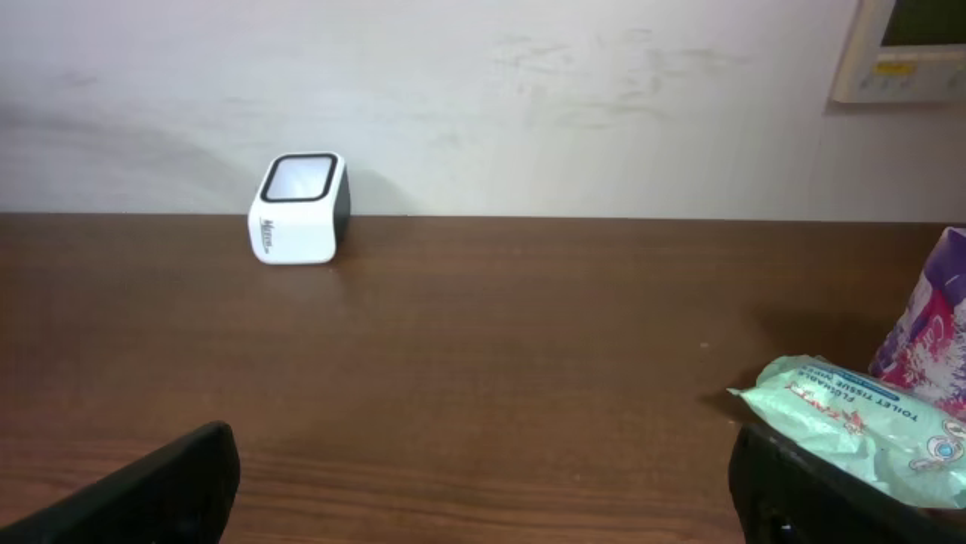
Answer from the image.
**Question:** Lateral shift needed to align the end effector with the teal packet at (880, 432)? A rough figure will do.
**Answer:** 9 in right

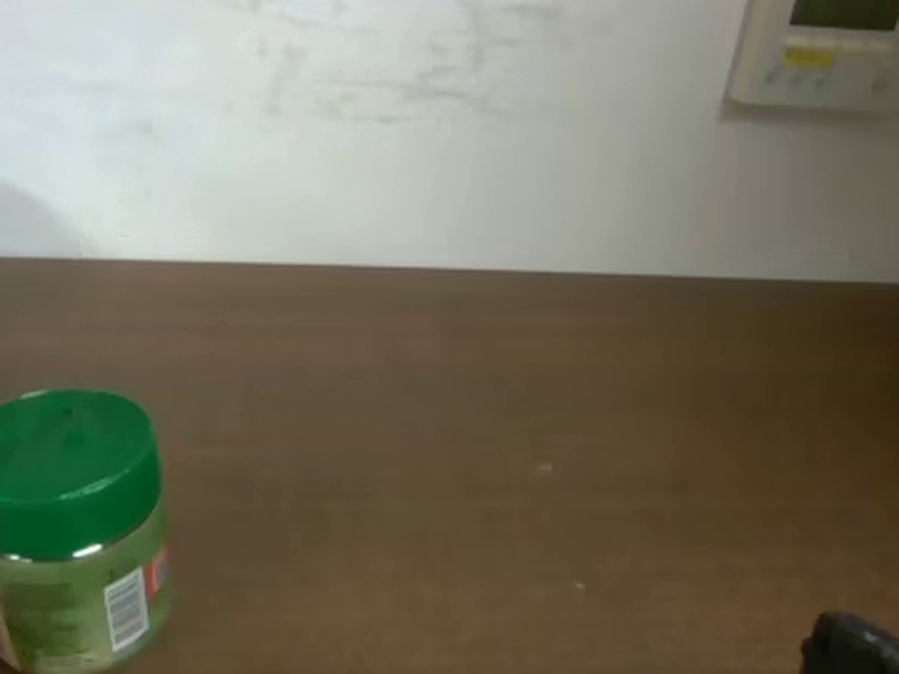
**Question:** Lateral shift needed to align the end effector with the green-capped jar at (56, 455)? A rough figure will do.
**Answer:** 4 in left

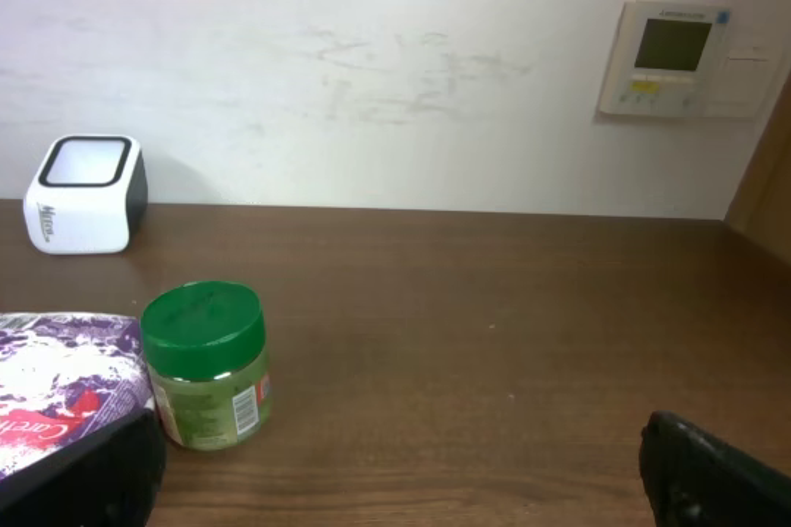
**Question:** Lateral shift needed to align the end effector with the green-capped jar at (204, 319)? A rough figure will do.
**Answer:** 4 in left

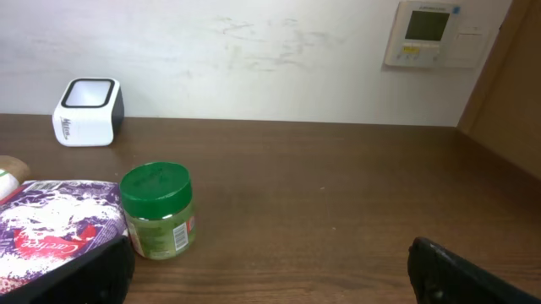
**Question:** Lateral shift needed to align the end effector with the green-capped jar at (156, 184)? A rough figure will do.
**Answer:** 4 in left

